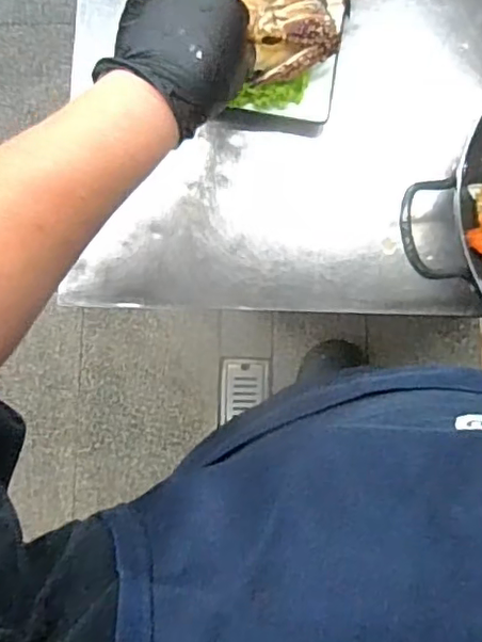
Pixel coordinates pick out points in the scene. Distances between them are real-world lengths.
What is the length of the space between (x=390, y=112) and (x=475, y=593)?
0.369 metres

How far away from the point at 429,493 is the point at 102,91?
0.885ft

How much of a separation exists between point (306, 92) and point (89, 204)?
217 millimetres

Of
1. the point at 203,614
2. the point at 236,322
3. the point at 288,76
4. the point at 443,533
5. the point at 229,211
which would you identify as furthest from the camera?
the point at 236,322

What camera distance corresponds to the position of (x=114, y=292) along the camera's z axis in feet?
1.691

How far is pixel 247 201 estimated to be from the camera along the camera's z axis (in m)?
0.497

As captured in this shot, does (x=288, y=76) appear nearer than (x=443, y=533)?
No

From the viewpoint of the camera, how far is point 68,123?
0.336 m

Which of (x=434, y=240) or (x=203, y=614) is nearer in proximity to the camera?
(x=203, y=614)

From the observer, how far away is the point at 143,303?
0.517m

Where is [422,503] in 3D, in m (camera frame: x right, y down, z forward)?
(0.071, 0.068, 0.253)

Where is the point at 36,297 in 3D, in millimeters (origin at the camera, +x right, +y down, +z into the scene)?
(-108, -16, 335)

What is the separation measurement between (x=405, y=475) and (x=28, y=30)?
1.366 metres

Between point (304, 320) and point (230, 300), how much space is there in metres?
0.733

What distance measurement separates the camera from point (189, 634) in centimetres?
20.3

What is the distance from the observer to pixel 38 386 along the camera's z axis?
132.4cm

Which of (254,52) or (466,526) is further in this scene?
(254,52)

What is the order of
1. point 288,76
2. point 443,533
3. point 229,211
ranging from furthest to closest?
point 229,211
point 288,76
point 443,533

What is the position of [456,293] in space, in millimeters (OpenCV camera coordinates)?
(171, -25, 485)

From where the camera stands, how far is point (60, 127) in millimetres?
335

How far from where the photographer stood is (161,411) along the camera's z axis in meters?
1.295

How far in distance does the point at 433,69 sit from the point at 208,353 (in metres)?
0.876

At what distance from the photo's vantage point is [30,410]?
1.327 m
